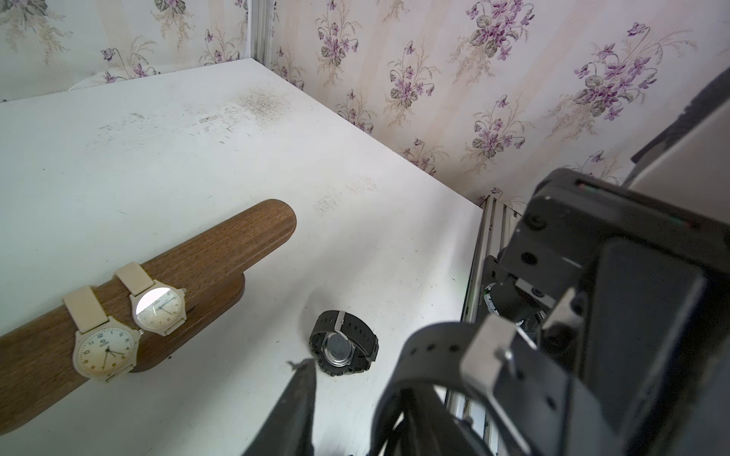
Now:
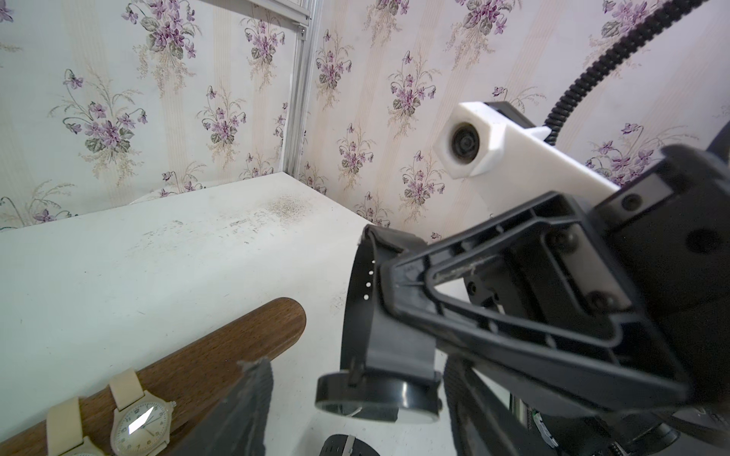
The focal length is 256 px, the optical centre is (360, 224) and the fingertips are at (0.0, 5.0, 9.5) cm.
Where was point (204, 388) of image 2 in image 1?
[209, 277]
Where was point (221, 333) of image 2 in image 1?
[215, 231]
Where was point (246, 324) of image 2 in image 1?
[238, 223]
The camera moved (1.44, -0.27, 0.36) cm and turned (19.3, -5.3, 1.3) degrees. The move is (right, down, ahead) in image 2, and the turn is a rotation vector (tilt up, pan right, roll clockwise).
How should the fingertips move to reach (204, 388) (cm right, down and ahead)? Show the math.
In image 1: (209, 277)
Lens distortion: small
Without the rotation = (209, 277) rotated by (-19.3, 5.3, -1.3) degrees = (224, 376)
Disparity in x = 224 - 204 = 20 px
Pixels from centre = 224 - 360 = -136 px
Depth = (focal length * move right - pixels from centre * move ahead) / disparity = (256 * 1.44 - (-136) * 0.36) / 20 = (368.64 - (-48.96)) / 20 = 417.6 / 20 = 20.9 cm
Right of the camera: about -12.8 cm
Down from the camera: about 12.5 cm
From the fingertips = (right, down, depth) - fingertips = (-12.8, 12.5, 20.9) - (0.0, 5.0, 9.5) = (-12.8, 7.5, 11.4) cm
Between the fingers? no
